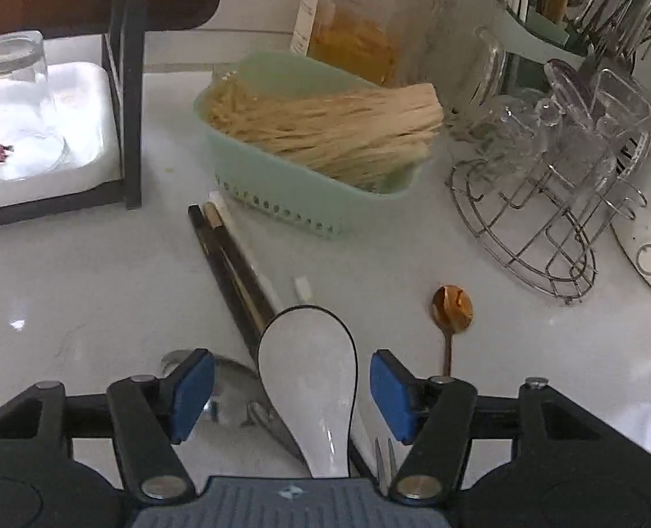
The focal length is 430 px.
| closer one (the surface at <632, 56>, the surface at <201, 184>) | The surface at <201, 184> |
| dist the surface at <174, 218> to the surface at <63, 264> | 0.075 m |
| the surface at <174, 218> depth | 0.254 m |
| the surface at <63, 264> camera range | 0.210 m |
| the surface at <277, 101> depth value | 0.254 m |
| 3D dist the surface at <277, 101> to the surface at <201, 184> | 0.076 m |
